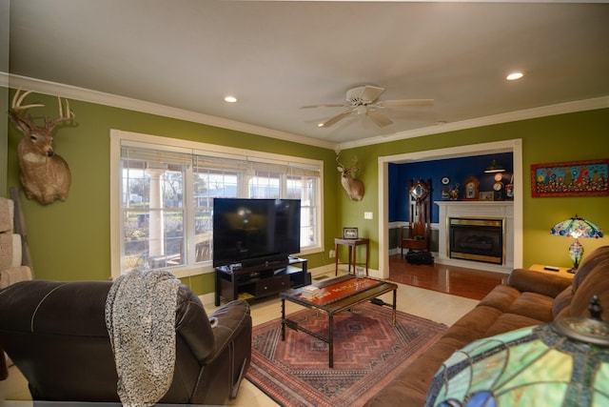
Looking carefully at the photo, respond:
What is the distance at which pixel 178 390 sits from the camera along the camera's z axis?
143 cm

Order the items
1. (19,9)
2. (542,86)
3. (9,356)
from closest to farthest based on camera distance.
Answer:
(9,356) < (19,9) < (542,86)

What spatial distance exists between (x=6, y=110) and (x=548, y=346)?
3.95 metres

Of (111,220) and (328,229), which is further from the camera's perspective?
(328,229)

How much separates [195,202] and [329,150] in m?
2.95

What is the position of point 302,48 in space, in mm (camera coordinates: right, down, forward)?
(-19, -1229, 2221)

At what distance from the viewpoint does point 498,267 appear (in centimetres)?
589

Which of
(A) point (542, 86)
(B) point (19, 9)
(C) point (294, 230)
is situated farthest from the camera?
(C) point (294, 230)

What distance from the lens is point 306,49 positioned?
7.33 feet

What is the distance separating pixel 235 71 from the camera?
2605 millimetres

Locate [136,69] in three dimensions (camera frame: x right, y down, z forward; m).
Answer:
(-1.53, -1.22, 2.55)

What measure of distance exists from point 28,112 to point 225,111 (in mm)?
1952

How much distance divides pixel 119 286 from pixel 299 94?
8.52 ft

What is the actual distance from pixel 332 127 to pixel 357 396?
3.63 m

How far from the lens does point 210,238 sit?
13.4ft

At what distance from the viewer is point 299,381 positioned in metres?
2.23

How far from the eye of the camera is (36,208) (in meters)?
2.79

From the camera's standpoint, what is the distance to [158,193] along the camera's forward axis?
360 cm

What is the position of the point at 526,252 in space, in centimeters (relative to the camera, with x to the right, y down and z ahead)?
(297, 65, 374)

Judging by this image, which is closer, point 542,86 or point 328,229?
point 542,86

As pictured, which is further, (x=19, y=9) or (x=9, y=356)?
(x=19, y=9)

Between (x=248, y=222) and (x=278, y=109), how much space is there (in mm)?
1600

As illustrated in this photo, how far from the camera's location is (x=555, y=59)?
7.86 ft
